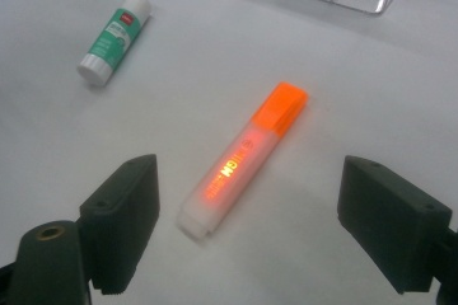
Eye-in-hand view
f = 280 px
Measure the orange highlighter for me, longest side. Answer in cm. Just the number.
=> 11.9
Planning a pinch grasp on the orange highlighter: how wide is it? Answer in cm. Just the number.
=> 2.3
